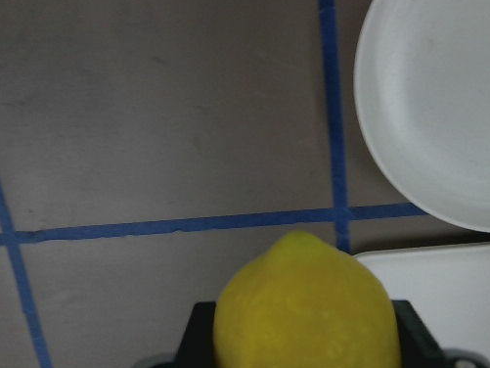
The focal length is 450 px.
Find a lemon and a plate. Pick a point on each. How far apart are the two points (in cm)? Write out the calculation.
Lemon: at (305, 326), depth ≈ 12.0 cm
Plate: at (466, 65), depth ≈ 28.3 cm
Gap across the image ≈ 15.3 cm
Depth gap = 28.3 - 12.0 = 16.3 cm
Total distance = sqrt(gap across the image^2 + depth gap^2) = sqrt(15.3^2 + 16.3^2) = 22.4 cm
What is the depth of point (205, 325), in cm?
13.8
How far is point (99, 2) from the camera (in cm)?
28.1
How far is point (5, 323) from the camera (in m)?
0.35
